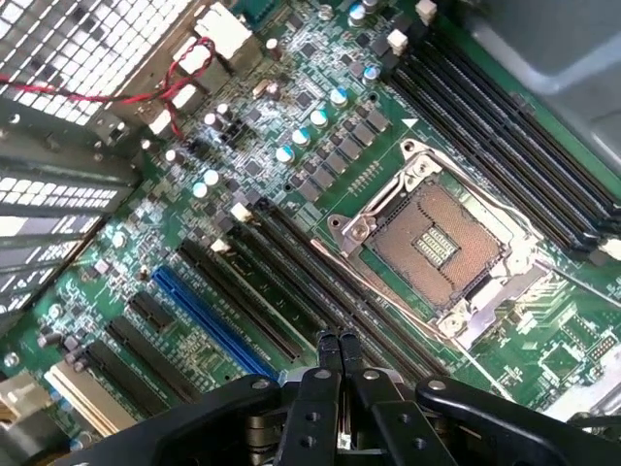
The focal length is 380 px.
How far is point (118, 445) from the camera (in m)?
0.076
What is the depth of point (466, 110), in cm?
19.8
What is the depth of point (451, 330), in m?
0.200
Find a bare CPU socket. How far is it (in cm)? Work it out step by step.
Pixel: (437, 243)
Edge pixels: (396, 207), (475, 283)
Size in pixels = √((475 − 396)² + (283 − 207)²) = 110 px
Physical size ≈ 5.8 cm
Distance from the camera = focal length × physical size ÷ size in pixels = 380 × 5.8 ÷ 110 = 20.0 cm
